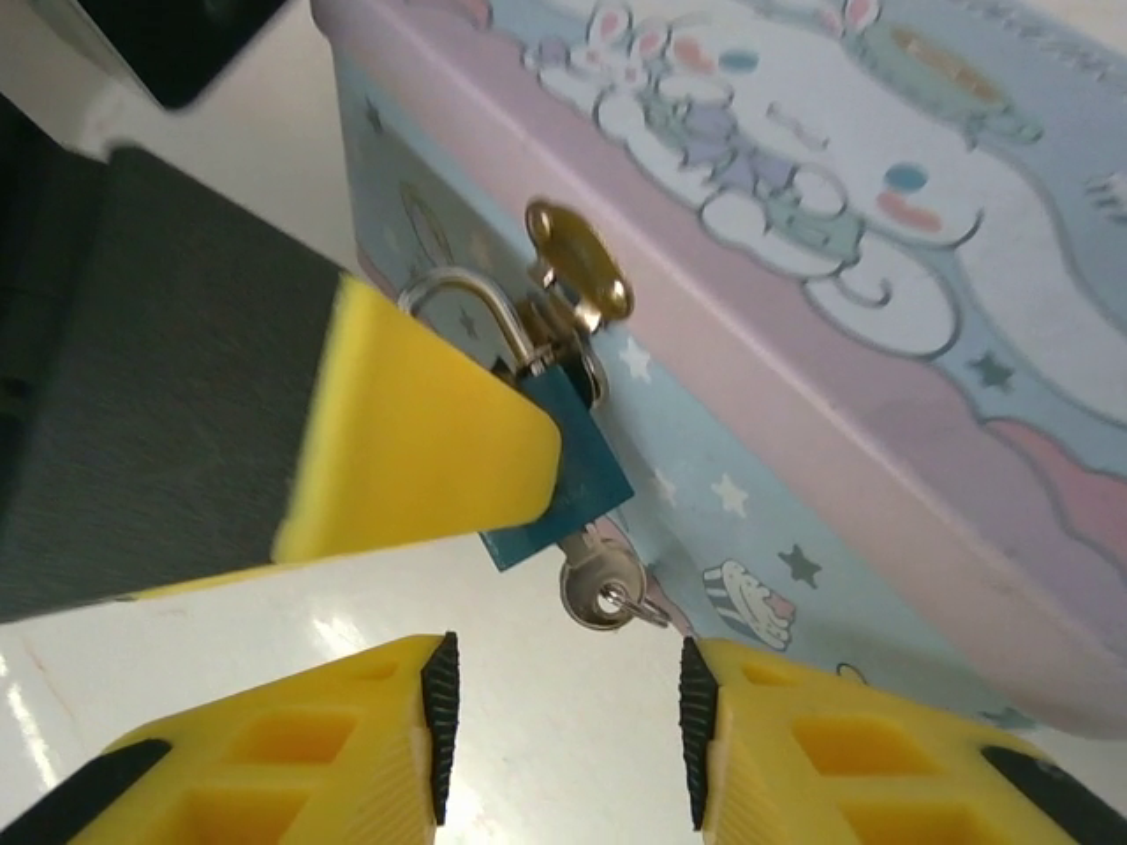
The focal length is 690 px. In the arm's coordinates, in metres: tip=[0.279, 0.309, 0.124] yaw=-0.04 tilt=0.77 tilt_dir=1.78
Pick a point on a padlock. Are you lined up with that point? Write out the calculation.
Padlock: at (592, 484)
Going straight down, the gripper lands at: (658, 644)
Error right in the image ≈ 0.002 m
Error up in the image ≈ 0.027 m
Image right, in the arm's axes = (cos(yaw), sin(yaw)) = (cos(-0.04), sin(-0.04)) = (0.999, -0.040)
Image up, in the arm's axes = (-sin(yaw), cos(yaw)) = (0.040, 0.999)
Move = error right · image right + error up · image up = 0.002 · (0.999, -0.040) + 0.027 · (0.040, 0.999) = (0.003, 0.027) m
Goal = tip + move = (0.279, 0.309) + (0.003, 0.027) = (0.282, 0.336) m
Distance to move = √(0.003² + 0.027²) = 0.027 m
Lined up (within 0.02 m)? 0.027 ≥ 0.02, so no
